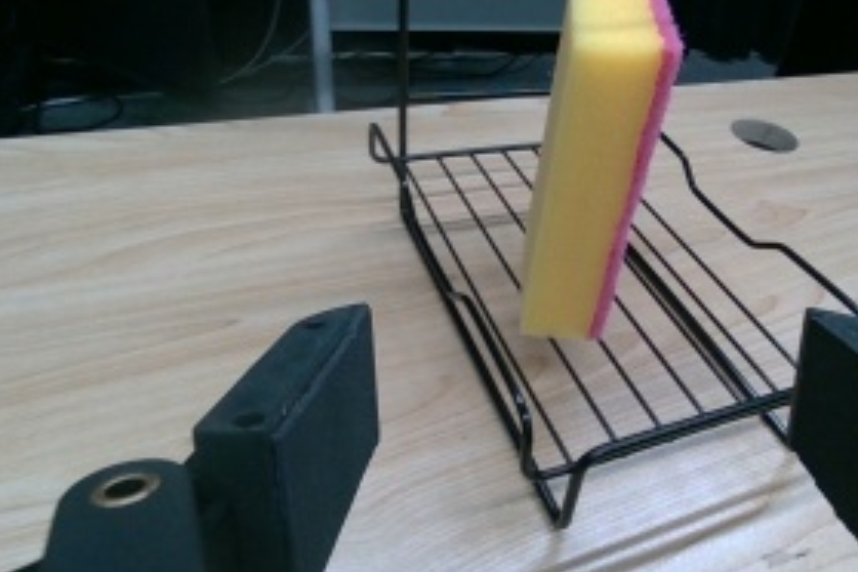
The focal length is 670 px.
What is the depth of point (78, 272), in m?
0.290
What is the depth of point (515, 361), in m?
0.285
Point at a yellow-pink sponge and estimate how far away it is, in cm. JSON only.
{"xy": [601, 155], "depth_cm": 19.8}
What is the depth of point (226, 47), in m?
1.708
